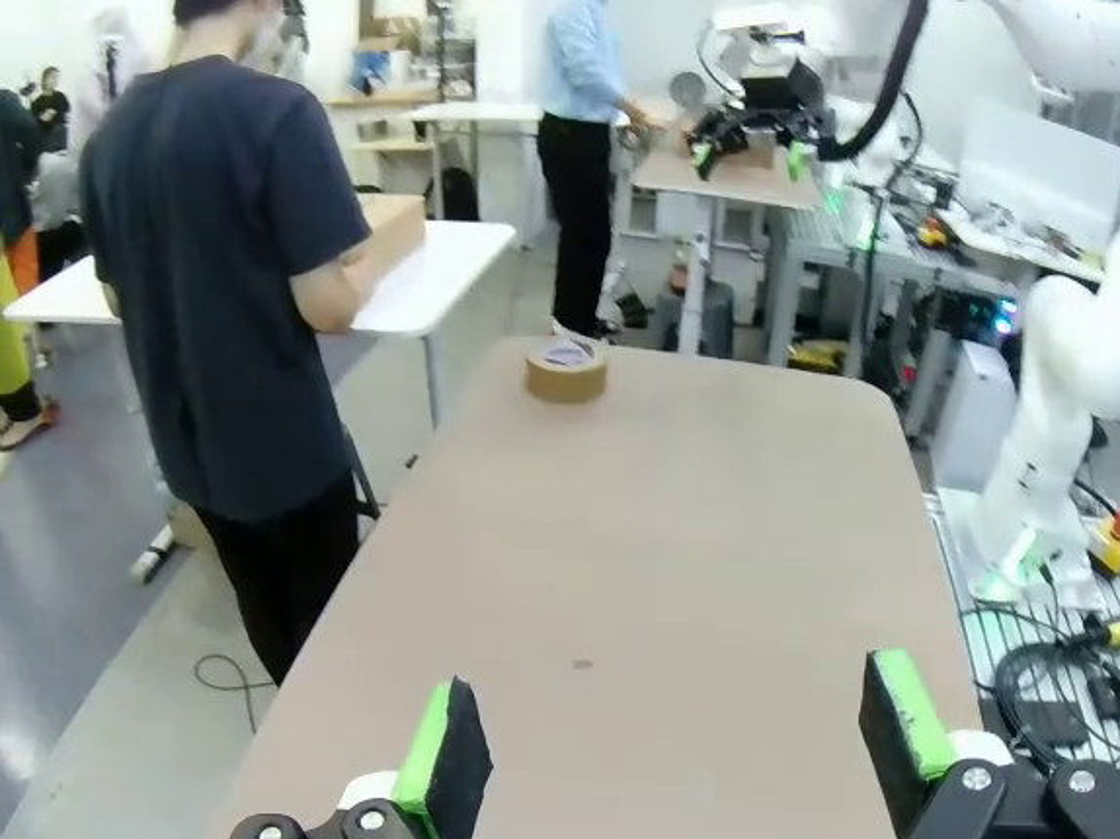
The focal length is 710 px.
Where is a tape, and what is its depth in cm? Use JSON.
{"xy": [570, 373], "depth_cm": 88.0}
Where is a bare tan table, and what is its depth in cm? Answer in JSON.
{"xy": [644, 566], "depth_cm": 67.7}
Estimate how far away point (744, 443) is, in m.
0.857
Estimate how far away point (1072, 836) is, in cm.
7.4
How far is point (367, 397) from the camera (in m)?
2.572
